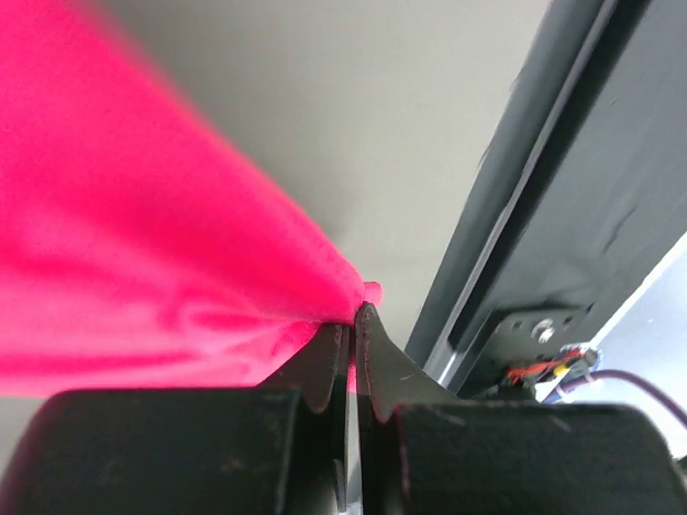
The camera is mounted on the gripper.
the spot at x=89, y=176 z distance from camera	14.2 centimeters
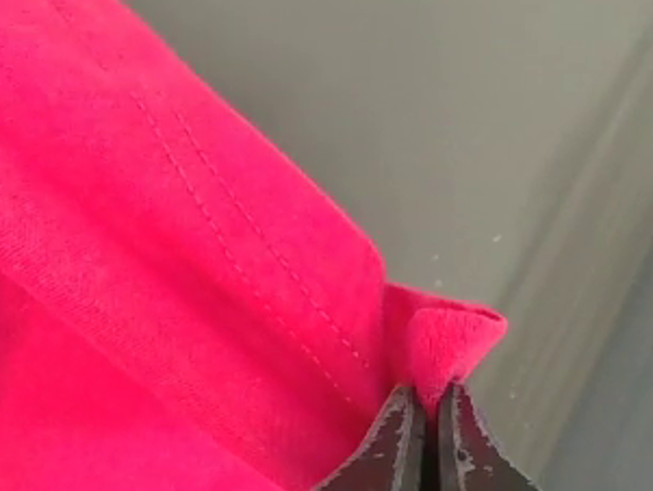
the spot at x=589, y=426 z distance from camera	30.7 centimeters
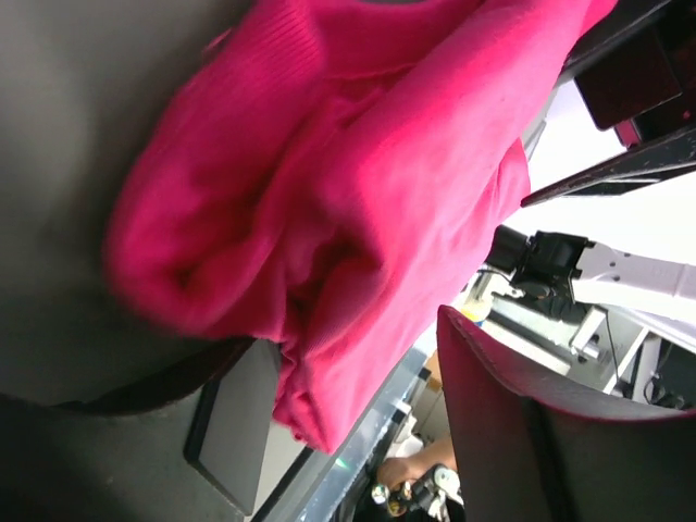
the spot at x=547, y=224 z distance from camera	87.2 centimeters
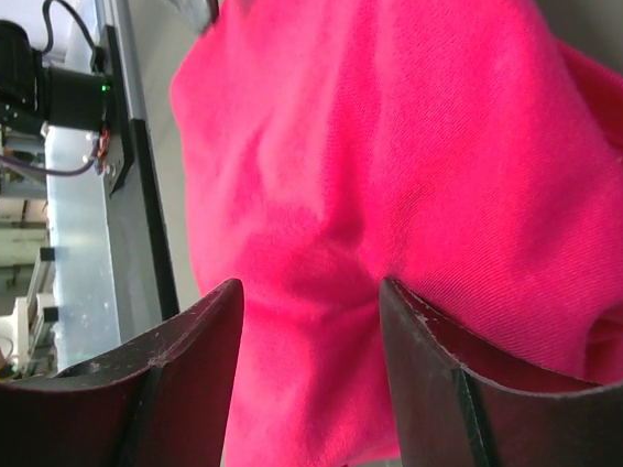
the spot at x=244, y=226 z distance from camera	17.0 centimeters
